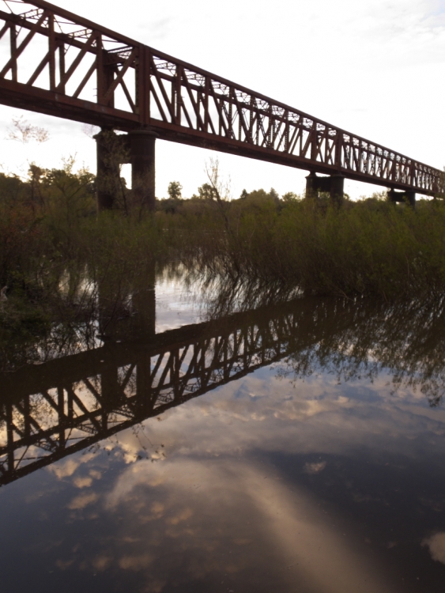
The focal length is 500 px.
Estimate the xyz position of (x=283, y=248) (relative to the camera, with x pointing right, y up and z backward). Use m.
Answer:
(1.75, 1.37, -14.24)

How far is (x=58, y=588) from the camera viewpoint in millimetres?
2822

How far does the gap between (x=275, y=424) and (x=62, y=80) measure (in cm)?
1920

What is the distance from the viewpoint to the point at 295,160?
35.2m

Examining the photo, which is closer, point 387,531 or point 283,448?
point 387,531

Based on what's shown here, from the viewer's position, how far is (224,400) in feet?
18.7

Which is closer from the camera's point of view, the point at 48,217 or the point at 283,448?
the point at 283,448

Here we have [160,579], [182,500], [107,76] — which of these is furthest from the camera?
[107,76]

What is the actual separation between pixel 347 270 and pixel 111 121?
15110mm

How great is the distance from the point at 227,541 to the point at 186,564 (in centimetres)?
33

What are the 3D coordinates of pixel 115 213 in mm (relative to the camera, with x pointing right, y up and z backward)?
(-4233, 3308, -19656)

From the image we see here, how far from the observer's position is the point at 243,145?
1177 inches

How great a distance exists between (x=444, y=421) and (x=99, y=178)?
66.1 ft

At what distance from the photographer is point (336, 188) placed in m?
40.3

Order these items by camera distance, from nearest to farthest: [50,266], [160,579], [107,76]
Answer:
[160,579] → [50,266] → [107,76]

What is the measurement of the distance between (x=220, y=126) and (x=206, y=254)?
1447 centimetres

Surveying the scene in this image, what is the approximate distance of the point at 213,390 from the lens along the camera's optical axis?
6.05 m

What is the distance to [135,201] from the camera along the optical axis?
21.8 m

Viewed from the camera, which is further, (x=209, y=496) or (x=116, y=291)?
(x=116, y=291)

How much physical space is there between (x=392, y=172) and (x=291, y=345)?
50088 mm

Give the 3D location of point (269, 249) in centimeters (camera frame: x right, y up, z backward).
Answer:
(141, 140, -1476)

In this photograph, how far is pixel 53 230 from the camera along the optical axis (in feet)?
43.4

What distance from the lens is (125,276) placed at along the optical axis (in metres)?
8.85
